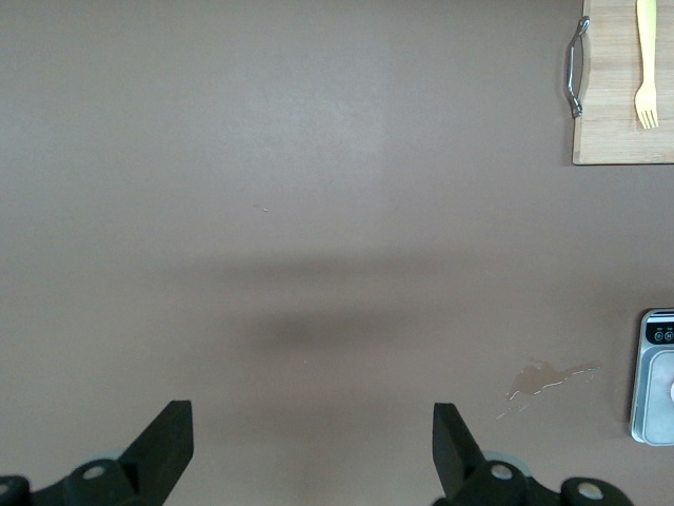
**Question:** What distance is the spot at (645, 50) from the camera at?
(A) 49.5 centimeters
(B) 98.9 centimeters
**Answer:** A

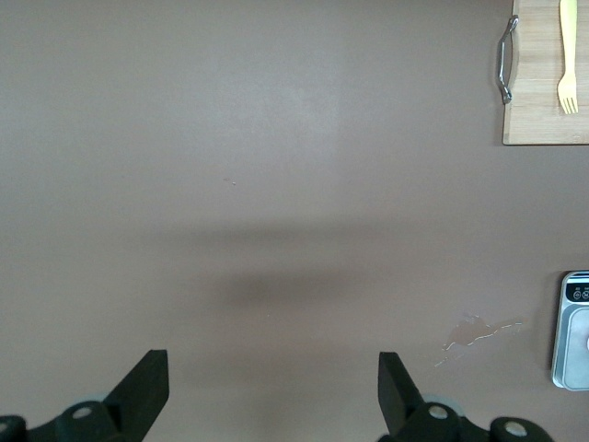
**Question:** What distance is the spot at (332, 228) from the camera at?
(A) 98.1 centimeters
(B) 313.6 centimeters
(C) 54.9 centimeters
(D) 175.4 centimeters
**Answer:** C

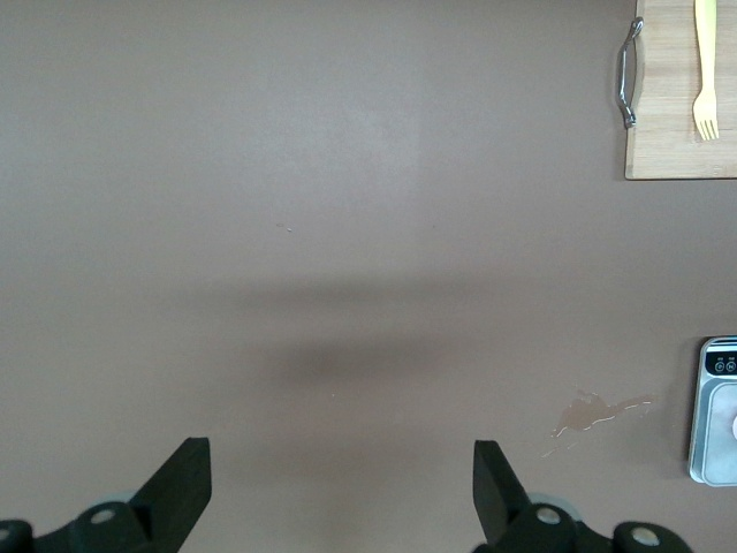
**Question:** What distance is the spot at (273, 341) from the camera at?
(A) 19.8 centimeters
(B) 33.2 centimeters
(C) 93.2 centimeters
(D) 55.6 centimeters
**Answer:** D

